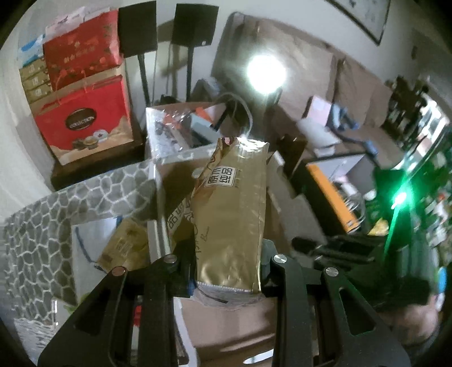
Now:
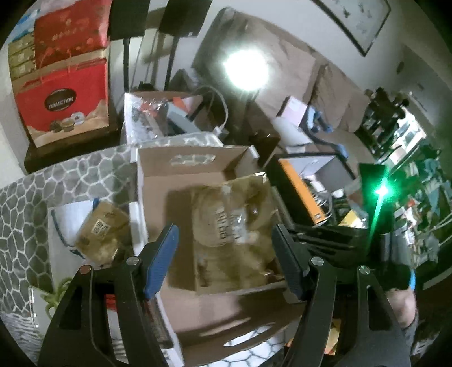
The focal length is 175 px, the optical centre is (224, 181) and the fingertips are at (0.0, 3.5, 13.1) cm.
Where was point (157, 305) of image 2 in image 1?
[175, 319]
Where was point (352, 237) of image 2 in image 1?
[374, 247]
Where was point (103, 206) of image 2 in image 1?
[126, 224]
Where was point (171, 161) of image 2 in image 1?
[195, 174]
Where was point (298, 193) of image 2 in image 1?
[327, 200]
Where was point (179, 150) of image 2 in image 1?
[202, 162]
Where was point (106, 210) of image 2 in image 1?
[129, 228]
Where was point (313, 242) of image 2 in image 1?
[331, 255]
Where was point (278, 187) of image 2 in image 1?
[306, 194]
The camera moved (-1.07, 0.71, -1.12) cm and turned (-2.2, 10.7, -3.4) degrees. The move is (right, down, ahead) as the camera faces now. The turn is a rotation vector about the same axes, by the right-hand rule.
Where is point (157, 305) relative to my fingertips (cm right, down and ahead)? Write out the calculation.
Match in image 1: (175, 319)
Lens distortion: large, but it has little effect on this depth
Corrected for the turn = (175, 319) rotated by (2.2, -10.7, 3.4) degrees = (131, 314)
Shift in x = 131 - 157 = -26 px
Pixels from centre = 131 - 224 = -93 px
Depth = (focal length · move right - pixels from centre · move ahead) / shift = (175 · (-1.07) - (-93) · (-1.12)) / (-26) = (-187.25 - 104.16) / (-26) = -291.41 / (-26) = 11.2 cm
Right of the camera ≈ -5.7 cm
Down from the camera ≈ 10.4 cm
From the fingertips = (right, down, depth) - fingertips = (-5.7, 10.4, 11.2) - (0.0, 3.5, 13.1) = (-5.7, 6.9, -1.9) cm
Between the fingers? no
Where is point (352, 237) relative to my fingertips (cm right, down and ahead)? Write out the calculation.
Match in image 1: (374, 247)
Lens distortion: too large to triangulate
Depth by eye ≈ 15.6 cm
Right of the camera ≈ 15.0 cm
Down from the camera ≈ 6.5 cm
From the fingertips = (right, down, depth) - fingertips = (15.0, 6.5, 15.6) - (0.0, 3.5, 13.1) = (15.0, 3.0, 2.5) cm
Between the fingers? no
